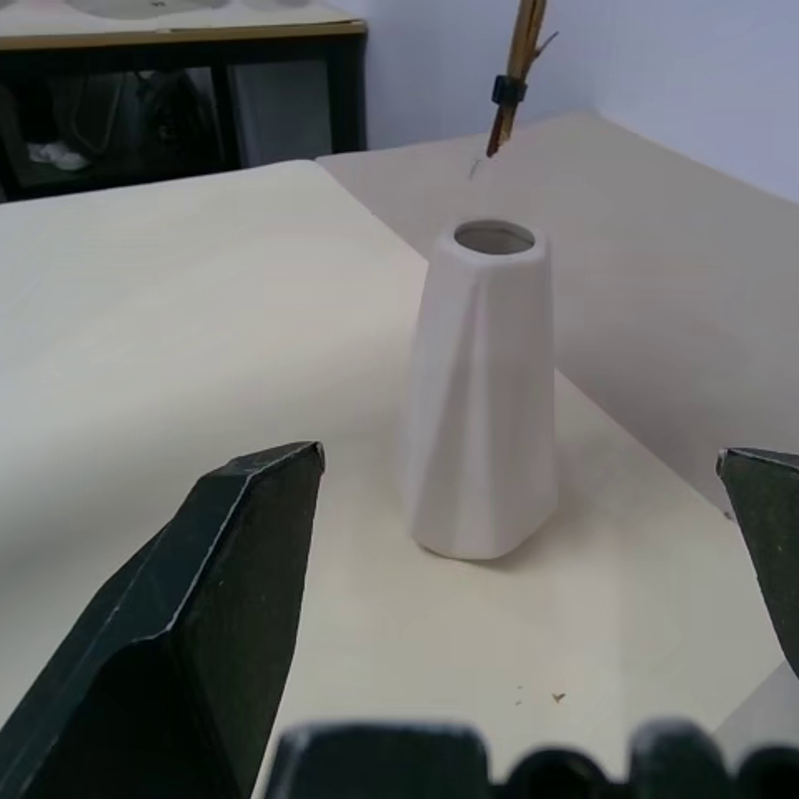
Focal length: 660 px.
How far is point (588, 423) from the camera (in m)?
0.405
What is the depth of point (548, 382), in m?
0.278
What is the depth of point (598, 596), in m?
0.308
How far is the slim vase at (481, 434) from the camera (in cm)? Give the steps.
Physical span: about 14.8 cm
Edges: (481, 220), (481, 558)
Apparent span = 558 - 220 = 338 px
Depth = focal length * physical span / apparent span = 660 * 14.8 / 338 = 28.9 cm
